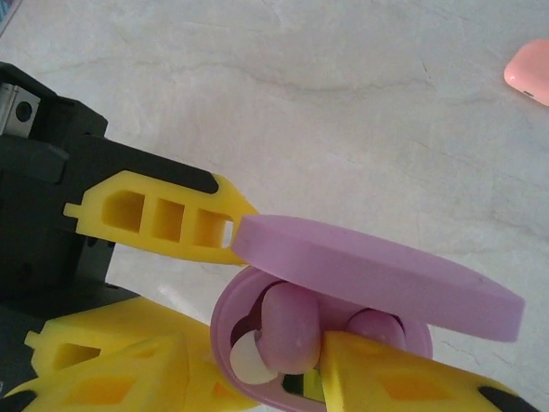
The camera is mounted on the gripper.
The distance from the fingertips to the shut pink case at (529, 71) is 369 millimetres.
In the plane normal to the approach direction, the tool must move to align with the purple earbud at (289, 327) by 8 millimetres right and 11 millimetres up.
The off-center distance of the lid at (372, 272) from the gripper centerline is 19 millimetres right.
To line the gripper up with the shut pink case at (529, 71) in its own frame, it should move 245 millimetres right and 44 millimetres up.
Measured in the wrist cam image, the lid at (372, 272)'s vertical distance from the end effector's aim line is 38 millimetres up.
